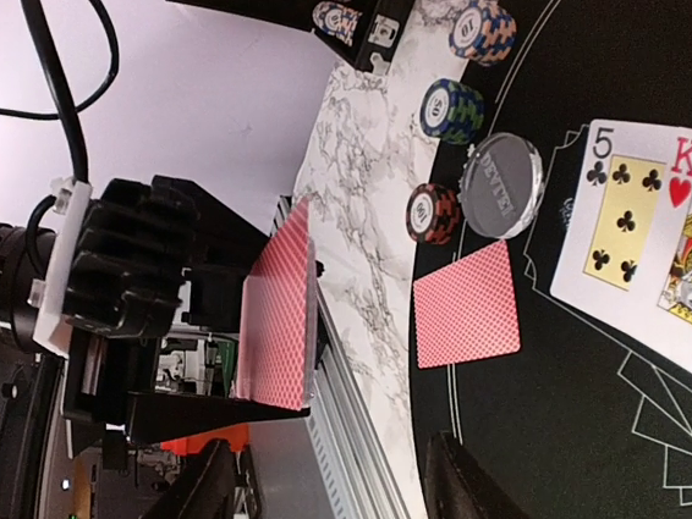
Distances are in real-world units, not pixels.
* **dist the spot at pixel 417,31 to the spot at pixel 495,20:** 0.137 meters
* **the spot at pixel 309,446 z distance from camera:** 0.459 meters
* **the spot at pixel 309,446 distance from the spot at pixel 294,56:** 0.519 meters
